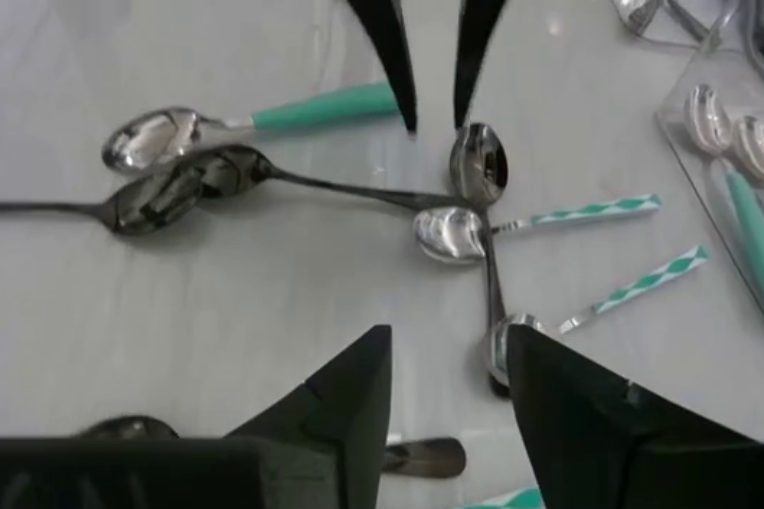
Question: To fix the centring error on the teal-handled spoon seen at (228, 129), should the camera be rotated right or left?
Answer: left

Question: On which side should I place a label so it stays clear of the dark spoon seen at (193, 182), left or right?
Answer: right

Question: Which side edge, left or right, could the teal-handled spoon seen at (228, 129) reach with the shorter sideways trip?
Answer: left

